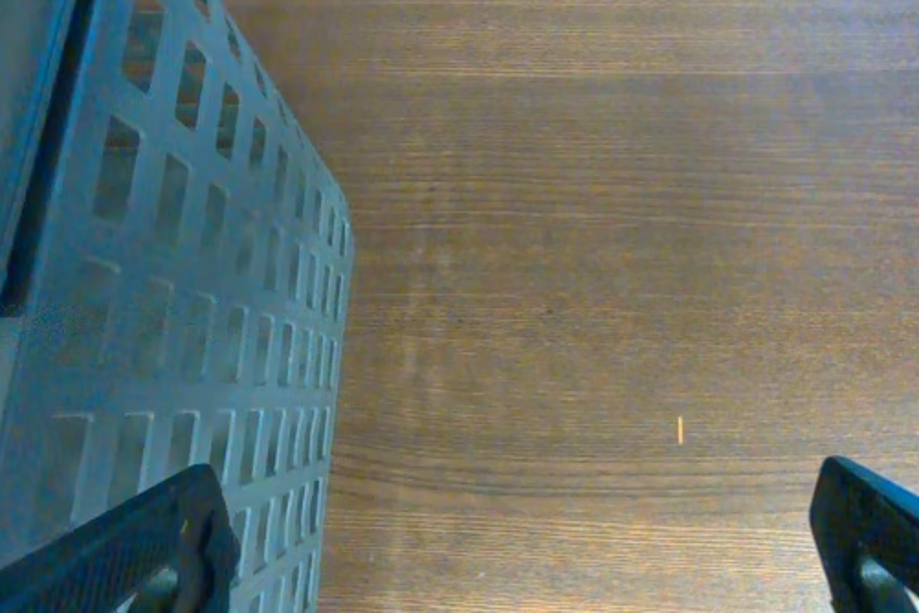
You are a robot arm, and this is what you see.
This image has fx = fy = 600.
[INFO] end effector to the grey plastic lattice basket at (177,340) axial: 3 in
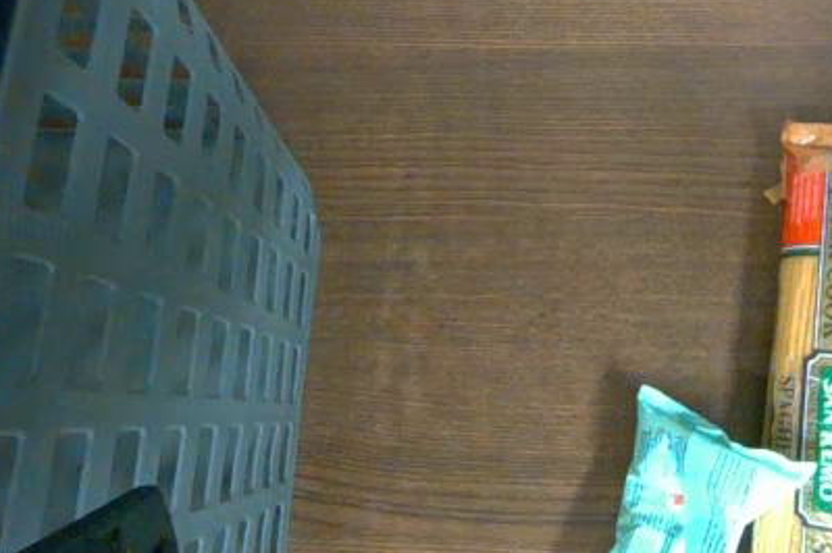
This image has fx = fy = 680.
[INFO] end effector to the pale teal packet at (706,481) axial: 7 in
